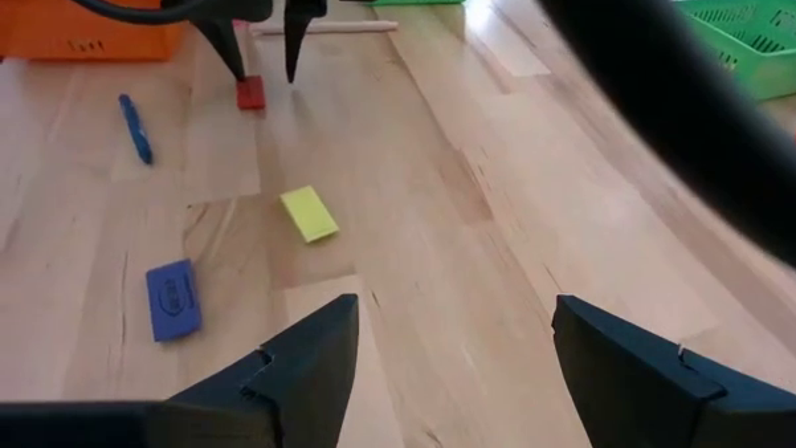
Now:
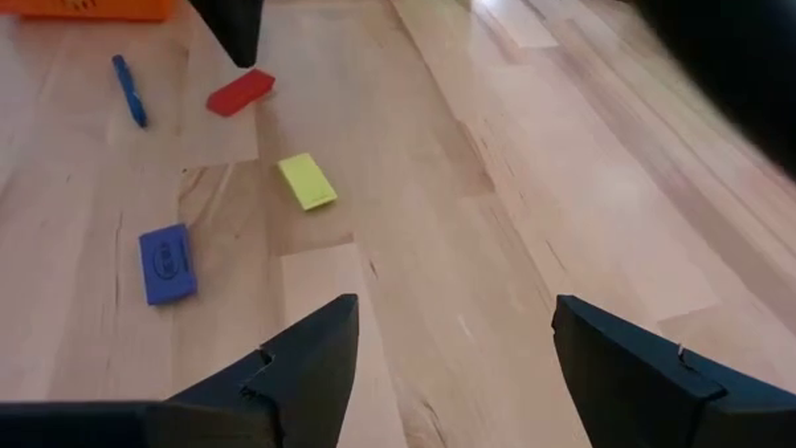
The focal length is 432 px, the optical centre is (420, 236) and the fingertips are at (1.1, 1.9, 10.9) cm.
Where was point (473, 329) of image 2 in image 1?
[475, 358]
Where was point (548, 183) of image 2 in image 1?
[545, 209]
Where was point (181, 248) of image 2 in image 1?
[186, 284]
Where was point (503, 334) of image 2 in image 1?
[505, 361]
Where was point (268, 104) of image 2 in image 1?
[270, 138]
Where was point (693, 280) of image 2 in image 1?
[691, 303]
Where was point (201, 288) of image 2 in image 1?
[206, 323]
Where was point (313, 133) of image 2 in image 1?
[314, 166]
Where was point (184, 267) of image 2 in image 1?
[190, 302]
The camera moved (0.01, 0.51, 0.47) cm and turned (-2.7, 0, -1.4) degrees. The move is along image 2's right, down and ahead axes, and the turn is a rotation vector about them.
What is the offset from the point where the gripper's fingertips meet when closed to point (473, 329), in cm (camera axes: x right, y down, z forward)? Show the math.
In image 1: (475, 358)
Lens distortion: small
With the camera's turn undone = (475, 358) rotated by (2.7, 0, 1.4) degrees = (472, 338)
Shift in y = 338 − 329 = 9 px, too small to triangulate
Estimated depth ≈ 20.9 cm
Right of the camera = (x − centre x) × depth ÷ focal length = (473 − 420) × 20.9 ÷ 432 = 2.6 cm
Down from the camera = (y − centre y) × depth ÷ focal length = (329 − 236) × 20.9 ÷ 432 = 4.5 cm
Offset = (right, down, depth) − fingertips = (2.6, 4.5, 20.9) − (1.1, 1.9, 10.9) = (1.5, 2.6, 10.0) cm
Between the fingers? no
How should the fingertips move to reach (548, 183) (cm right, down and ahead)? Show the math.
In image 1: (545, 209)
Lens distortion: small
With the camera's turn undone = (545, 209) rotated by (2.7, 0, 1.4) degrees = (546, 192)
Shift in y = 192 − 183 = 9 px, too small to triangulate
Estimated depth ≈ 27.8 cm
Right of the camera = (x − centre x) × depth ÷ focal length = (548 − 420) × 27.8 ÷ 432 = 8.2 cm
Down from the camera = (y − centre y) × depth ÷ focal length = (183 − 236) × 27.8 ÷ 432 = -3.4 cm
Offset = (right, down, depth) − fingertips = (8.2, -3.4, 27.8) − (1.1, 1.9, 10.9) = (7.1, -5.3, 16.9) cm
Between the fingers? no
